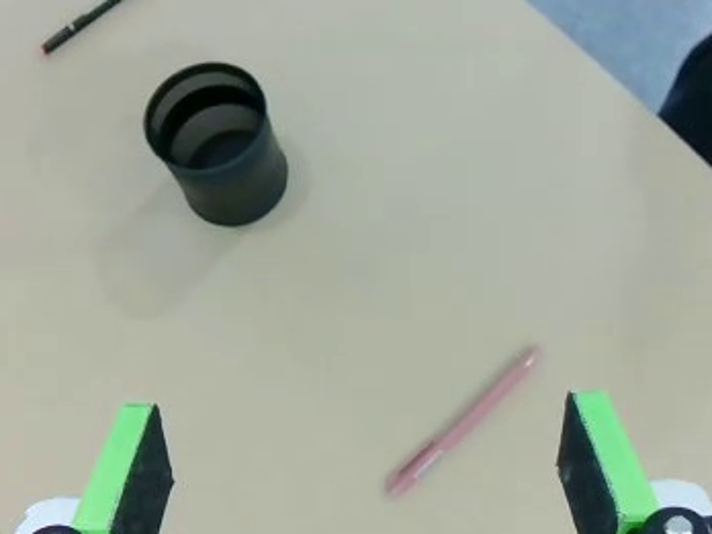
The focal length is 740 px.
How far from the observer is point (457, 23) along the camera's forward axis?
59.1cm

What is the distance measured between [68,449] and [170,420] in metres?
0.082

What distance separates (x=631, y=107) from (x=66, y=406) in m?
0.491

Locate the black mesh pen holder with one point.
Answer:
(217, 142)

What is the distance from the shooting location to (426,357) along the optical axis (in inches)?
20.10

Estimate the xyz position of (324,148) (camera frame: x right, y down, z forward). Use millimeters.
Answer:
(-24, -91, 564)

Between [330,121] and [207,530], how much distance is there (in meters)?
0.318

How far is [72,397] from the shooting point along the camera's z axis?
1.692 ft

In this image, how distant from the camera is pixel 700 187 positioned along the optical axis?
53.4 centimetres

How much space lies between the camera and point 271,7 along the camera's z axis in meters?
0.608

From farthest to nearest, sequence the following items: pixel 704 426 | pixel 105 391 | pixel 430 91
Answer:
pixel 430 91 > pixel 105 391 > pixel 704 426

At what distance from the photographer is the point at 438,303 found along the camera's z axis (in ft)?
1.710

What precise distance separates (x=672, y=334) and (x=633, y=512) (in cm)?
44.2

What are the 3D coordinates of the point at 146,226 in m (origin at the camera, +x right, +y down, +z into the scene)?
(-0.160, -0.030, 0.553)

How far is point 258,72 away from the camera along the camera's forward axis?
588 mm

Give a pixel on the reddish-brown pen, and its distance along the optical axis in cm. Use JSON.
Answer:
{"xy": [463, 420], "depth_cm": 48.9}

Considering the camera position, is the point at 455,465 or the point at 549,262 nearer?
the point at 455,465

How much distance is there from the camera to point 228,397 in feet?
1.673

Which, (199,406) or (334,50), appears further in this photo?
(334,50)
